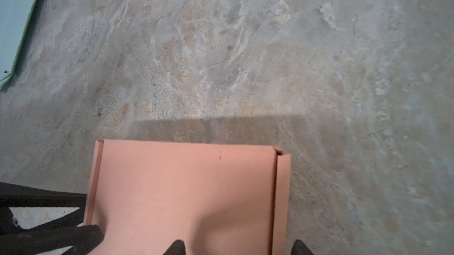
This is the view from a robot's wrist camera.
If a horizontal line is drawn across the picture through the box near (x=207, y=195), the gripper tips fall below it.
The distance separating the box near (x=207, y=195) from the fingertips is 3.0cm.
